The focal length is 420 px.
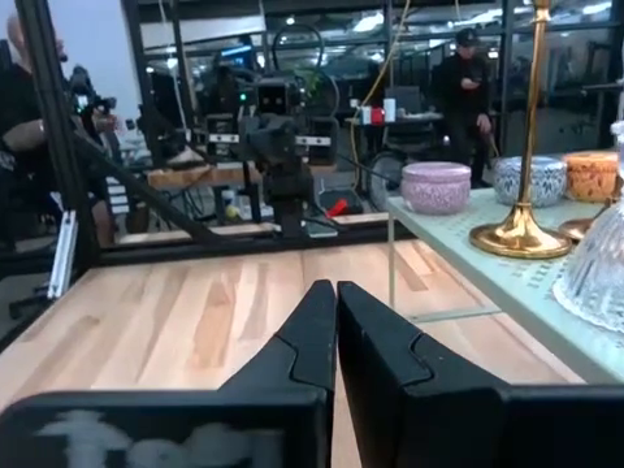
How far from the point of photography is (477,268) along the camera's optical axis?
0.887 ft

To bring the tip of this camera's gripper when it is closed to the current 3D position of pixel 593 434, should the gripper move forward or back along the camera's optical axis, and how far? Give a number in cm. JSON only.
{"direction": "back", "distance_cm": 7.4}

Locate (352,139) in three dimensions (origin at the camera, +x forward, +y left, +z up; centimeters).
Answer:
(385.6, -36.9, 85.8)

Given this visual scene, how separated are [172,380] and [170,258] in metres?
0.351

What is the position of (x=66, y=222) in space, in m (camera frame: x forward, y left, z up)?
(0.679, 0.401, 0.018)

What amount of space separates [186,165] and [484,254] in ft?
5.444

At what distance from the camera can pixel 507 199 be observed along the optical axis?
0.398 meters

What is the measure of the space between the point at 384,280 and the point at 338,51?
352.7 cm

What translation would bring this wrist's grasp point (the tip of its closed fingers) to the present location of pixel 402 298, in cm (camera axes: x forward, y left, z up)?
(44.4, -10.9, -6.6)

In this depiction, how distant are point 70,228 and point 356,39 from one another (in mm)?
3576

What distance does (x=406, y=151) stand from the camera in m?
3.826

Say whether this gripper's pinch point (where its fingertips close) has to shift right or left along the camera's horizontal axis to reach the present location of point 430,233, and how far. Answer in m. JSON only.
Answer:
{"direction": "right", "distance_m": 0.087}

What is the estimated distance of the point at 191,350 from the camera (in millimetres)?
469

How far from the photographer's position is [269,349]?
7.0 centimetres

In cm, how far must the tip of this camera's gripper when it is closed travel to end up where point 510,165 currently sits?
34.5

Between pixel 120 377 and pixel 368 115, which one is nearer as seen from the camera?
pixel 120 377

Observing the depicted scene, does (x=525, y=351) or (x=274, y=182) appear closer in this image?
(x=525, y=351)

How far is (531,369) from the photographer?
40.3cm

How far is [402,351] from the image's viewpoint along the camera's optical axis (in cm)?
7.0

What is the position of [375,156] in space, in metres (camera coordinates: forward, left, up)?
(3.740, -0.552, 0.682)

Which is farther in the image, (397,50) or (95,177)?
(397,50)

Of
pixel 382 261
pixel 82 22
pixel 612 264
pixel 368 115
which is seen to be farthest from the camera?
pixel 368 115

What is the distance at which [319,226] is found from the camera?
0.773 meters

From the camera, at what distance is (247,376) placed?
0.062 meters

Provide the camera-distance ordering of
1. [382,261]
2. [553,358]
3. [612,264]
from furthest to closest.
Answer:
[382,261] > [553,358] > [612,264]

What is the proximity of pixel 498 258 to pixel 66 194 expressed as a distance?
66.3 cm

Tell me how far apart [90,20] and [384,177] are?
2.477 meters
